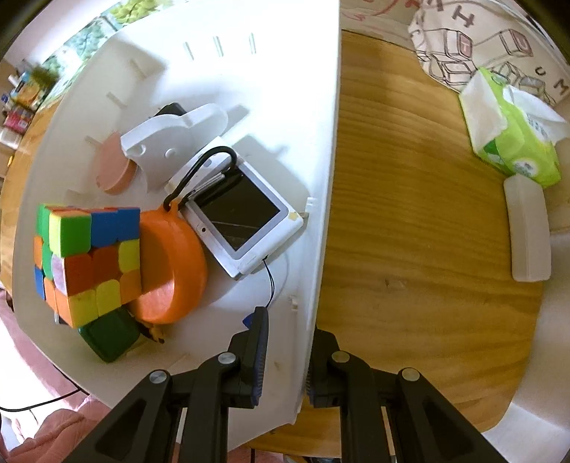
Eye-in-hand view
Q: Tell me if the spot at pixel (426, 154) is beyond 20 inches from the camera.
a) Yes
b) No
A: b
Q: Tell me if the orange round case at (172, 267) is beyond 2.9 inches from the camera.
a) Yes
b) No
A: a
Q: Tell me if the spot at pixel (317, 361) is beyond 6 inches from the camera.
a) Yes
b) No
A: b
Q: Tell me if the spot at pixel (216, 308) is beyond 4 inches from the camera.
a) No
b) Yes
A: b
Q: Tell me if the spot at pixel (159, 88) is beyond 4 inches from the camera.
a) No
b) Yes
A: b
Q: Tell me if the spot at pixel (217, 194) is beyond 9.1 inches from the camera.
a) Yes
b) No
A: b
